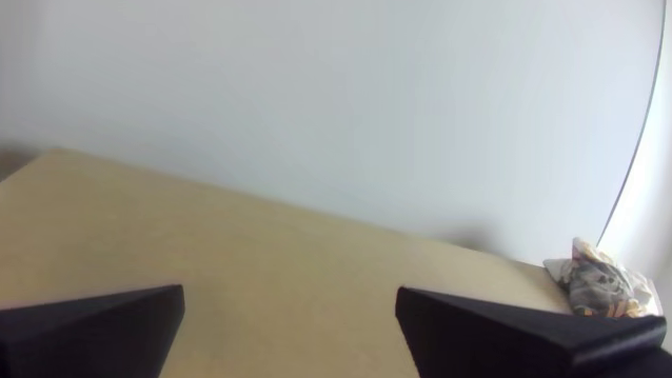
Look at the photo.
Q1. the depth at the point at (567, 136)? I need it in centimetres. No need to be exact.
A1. The distance from the camera to the point at (567, 136) is 83 cm.

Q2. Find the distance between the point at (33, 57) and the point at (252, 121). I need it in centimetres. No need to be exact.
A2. The point at (33, 57) and the point at (252, 121) are 47 cm apart.

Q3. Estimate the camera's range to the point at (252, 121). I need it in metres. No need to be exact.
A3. The estimated depth of the point at (252, 121) from the camera is 0.64 m.

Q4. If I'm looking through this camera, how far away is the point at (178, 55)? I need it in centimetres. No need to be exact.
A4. Seen from the camera, the point at (178, 55) lies at a depth of 57 cm.

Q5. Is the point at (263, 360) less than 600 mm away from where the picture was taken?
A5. yes

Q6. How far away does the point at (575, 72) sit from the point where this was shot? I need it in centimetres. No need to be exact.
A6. The point at (575, 72) sits 77 cm from the camera.

